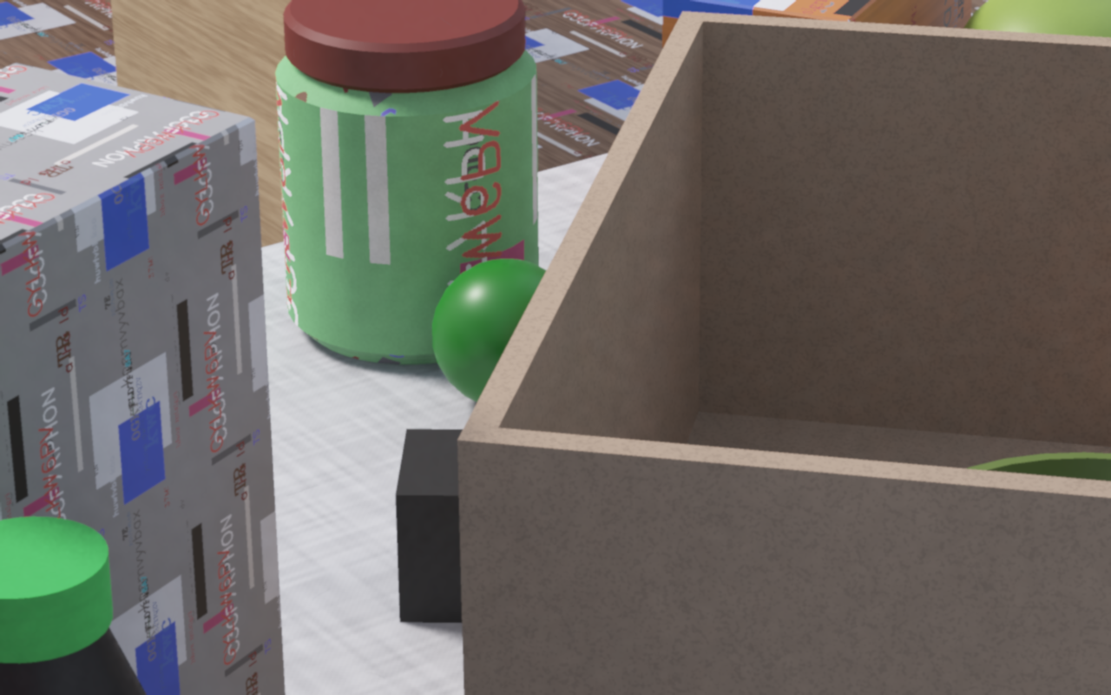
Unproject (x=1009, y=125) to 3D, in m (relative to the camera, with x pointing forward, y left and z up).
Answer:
(0.847, -0.121, 0.059)

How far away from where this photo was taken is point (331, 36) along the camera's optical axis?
2.959ft

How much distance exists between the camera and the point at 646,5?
355.3cm

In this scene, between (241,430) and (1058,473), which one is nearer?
(241,430)

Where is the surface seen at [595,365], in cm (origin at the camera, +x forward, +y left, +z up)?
(73.7, -0.9, -0.4)

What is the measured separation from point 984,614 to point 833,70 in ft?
0.858

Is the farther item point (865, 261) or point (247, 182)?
point (865, 261)

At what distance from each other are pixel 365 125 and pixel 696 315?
0.109 meters

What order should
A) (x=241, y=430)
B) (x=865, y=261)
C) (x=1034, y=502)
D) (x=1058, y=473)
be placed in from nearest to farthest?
(x=1034, y=502)
(x=241, y=430)
(x=1058, y=473)
(x=865, y=261)

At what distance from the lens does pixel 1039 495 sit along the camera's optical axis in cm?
60.9

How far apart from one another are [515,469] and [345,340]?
0.310 m

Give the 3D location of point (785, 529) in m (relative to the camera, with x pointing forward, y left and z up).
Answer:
(0.624, -0.045, -0.036)

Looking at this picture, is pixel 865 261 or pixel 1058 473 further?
pixel 865 261

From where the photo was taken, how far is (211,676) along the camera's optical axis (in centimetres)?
67.1

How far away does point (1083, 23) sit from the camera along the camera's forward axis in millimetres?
1005

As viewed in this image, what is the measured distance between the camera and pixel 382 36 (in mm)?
901

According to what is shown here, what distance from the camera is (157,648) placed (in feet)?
2.138

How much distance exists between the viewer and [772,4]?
984 millimetres

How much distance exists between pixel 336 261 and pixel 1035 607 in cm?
35.2

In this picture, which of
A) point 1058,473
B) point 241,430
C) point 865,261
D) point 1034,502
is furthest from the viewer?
point 865,261

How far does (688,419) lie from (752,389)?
0.075 feet

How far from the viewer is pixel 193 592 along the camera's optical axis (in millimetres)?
658

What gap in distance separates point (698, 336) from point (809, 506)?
0.273 metres
